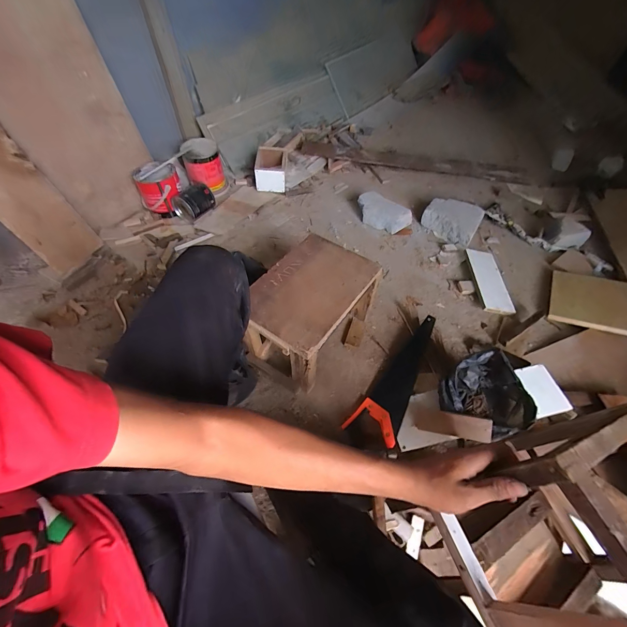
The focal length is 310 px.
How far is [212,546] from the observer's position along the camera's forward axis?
335 mm

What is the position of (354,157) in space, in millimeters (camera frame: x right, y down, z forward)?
(196, -753, 1474)

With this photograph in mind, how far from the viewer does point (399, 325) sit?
3.001 ft

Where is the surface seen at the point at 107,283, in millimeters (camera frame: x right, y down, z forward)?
(-730, -106, 1083)

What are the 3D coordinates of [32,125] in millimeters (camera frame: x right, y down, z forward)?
(-898, -601, 976)

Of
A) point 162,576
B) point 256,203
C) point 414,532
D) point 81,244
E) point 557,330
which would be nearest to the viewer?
point 162,576

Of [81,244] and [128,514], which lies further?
[81,244]

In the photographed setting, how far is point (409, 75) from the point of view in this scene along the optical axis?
2.115m

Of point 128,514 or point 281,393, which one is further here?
point 281,393

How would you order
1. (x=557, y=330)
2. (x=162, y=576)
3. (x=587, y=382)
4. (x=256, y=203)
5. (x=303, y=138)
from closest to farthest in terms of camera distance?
(x=162, y=576)
(x=587, y=382)
(x=557, y=330)
(x=256, y=203)
(x=303, y=138)

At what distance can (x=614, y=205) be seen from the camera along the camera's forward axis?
124.7 centimetres

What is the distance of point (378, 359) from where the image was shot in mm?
847

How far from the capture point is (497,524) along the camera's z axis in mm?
458

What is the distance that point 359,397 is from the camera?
0.784 metres

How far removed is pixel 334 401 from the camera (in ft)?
2.552

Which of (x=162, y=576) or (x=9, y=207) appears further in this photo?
(x=9, y=207)

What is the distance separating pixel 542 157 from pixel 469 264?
0.959 m

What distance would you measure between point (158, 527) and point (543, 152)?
2.088 meters

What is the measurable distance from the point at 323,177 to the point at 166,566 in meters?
1.440

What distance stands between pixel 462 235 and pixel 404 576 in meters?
1.051

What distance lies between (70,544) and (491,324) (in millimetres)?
1007

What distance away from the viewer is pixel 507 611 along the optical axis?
0.364 meters

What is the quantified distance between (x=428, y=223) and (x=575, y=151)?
1.005m
